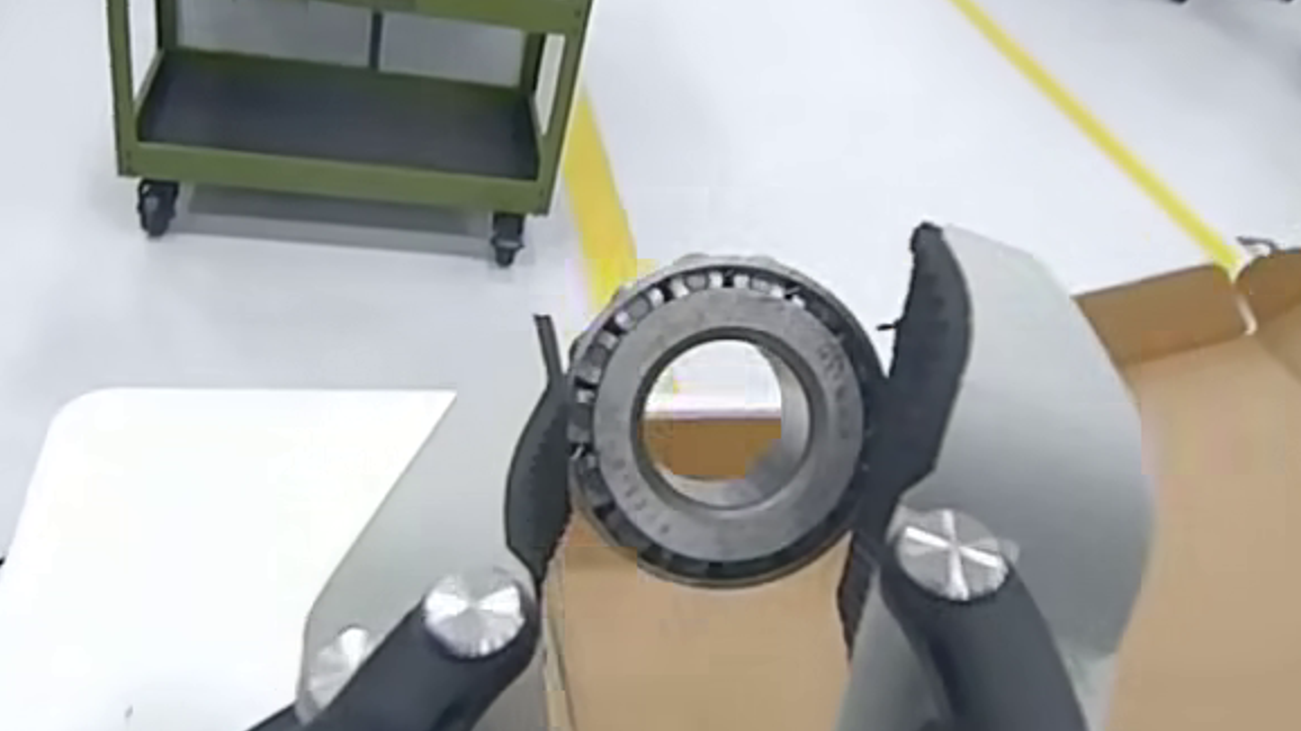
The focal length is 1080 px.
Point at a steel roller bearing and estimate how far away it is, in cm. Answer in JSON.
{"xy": [755, 527], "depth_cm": 11.9}
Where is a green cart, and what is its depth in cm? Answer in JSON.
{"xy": [273, 122], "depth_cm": 167.9}
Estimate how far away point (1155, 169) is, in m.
2.545
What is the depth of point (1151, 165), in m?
2.560
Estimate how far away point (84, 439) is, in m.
0.556
